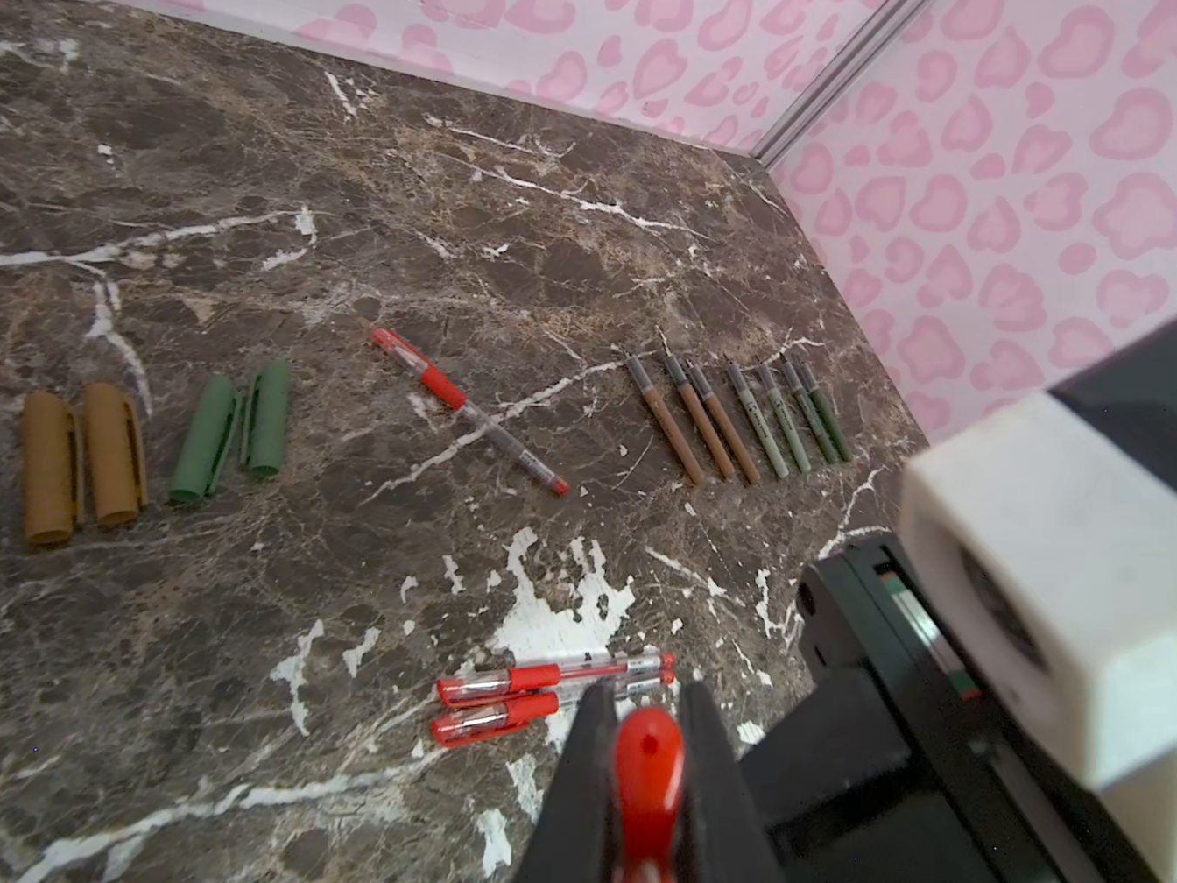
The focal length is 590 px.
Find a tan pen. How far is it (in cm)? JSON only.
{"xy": [638, 372], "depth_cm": 48.4}
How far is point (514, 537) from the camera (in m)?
0.353
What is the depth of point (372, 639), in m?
0.284
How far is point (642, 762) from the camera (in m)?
0.070
